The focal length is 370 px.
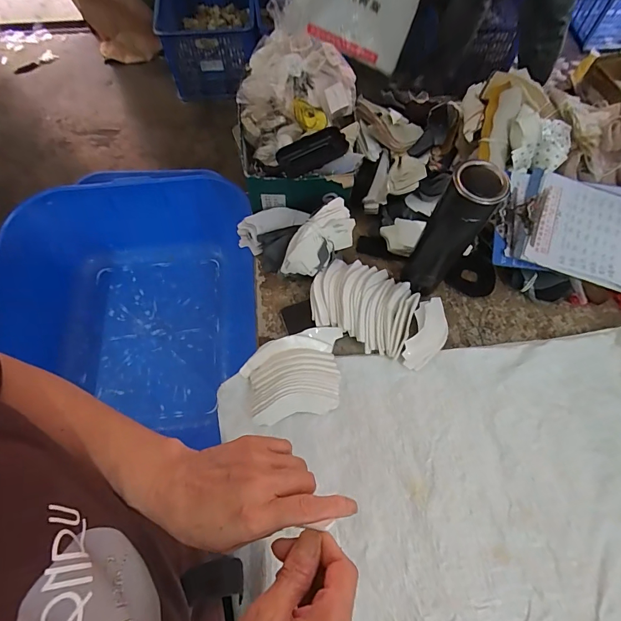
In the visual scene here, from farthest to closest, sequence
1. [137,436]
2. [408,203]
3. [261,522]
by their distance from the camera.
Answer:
[408,203] > [137,436] > [261,522]

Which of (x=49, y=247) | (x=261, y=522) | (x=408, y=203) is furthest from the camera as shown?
(x=49, y=247)

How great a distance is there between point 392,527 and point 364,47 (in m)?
1.578

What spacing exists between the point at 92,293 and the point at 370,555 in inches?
32.50

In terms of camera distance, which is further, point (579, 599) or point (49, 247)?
point (49, 247)

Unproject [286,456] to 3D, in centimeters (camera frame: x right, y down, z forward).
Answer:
(-1.9, 11.8, 29.6)

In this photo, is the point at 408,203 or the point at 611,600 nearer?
the point at 611,600

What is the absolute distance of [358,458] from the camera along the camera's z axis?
492 mm

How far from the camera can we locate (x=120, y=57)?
1.862 meters

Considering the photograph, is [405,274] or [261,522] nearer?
[261,522]

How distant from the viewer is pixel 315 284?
1.845ft

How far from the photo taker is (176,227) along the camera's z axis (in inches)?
33.92

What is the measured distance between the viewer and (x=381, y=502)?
0.469 meters

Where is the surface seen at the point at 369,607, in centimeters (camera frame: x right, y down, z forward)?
(6.9, 34.6, 42.8)

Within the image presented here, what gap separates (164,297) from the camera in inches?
34.30

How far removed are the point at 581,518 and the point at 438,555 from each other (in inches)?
7.74

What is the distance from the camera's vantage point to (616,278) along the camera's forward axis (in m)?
0.582

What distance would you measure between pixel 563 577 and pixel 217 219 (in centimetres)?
84.1

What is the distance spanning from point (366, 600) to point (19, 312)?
874 millimetres

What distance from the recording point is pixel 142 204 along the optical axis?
0.828 meters

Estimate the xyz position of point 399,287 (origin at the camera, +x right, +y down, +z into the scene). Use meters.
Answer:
(0.139, -0.036, 0.573)

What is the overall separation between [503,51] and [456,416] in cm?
206.4

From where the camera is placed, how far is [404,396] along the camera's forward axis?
52.8cm
